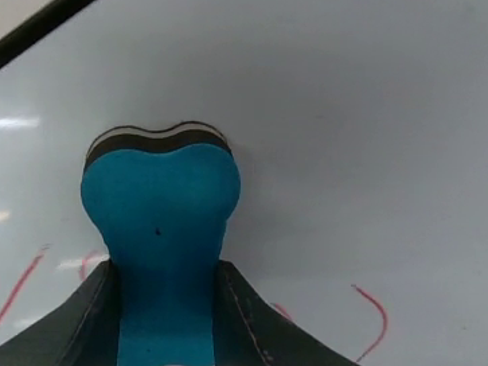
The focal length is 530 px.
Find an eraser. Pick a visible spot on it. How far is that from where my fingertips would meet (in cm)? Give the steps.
Where the fingertips would meet: pixel (164, 275), depth ≈ 14.9 cm
Eraser: pixel (161, 226), depth ≈ 13.6 cm
Forward = object depth − fingertip depth = 13.6 − 14.9 = -1.3 cm
Right of the fingertips ≈ -0.1 cm
Down from the fingertips ≈ -1.4 cm
Straight-line distance = √(forward² + right² + down²) = √((-1.3)² + (-0.1)² + (-1.4)²) = 1.9 cm
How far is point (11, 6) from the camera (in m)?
0.32
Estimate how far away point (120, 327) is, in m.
0.15
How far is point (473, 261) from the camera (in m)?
0.18
